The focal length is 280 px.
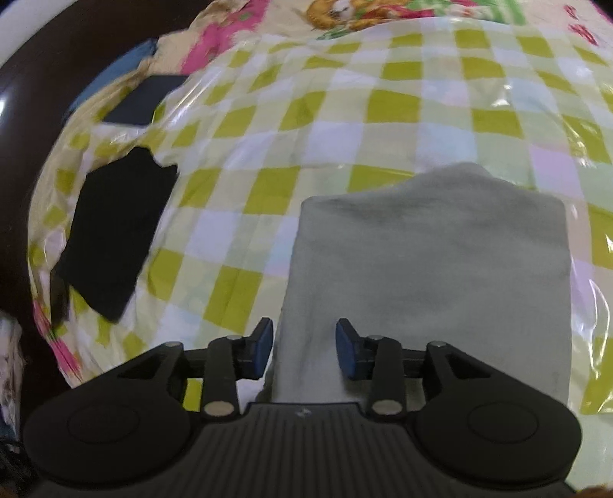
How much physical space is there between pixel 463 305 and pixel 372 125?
0.204 metres

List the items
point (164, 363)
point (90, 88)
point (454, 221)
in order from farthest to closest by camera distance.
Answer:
point (90, 88)
point (454, 221)
point (164, 363)

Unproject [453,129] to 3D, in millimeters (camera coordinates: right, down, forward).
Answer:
(143, -120, 225)

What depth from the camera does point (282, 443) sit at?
0.047 m

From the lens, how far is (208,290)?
0.272 meters

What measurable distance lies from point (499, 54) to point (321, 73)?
26.9 cm

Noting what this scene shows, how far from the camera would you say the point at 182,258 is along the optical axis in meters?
0.302

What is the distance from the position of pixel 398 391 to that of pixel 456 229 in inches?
4.81

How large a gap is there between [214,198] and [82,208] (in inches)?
11.57

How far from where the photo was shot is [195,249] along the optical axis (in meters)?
0.298

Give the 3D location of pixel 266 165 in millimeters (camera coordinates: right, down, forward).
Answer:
(-41, -100, 304)

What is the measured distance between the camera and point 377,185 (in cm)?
23.3

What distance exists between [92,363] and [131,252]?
19.0 centimetres

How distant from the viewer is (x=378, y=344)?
93 millimetres

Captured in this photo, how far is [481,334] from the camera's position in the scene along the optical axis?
0.118m

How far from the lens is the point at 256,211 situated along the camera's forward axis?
0.284 metres

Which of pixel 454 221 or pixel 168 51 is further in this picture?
pixel 168 51

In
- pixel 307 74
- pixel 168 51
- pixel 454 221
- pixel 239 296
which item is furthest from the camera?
pixel 168 51

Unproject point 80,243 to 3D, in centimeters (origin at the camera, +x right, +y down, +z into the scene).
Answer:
(-37.1, -2.0, 36.6)

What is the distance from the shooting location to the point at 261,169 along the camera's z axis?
1.002 ft

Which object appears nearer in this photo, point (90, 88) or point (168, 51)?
point (90, 88)

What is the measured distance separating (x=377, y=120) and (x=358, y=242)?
0.552ft
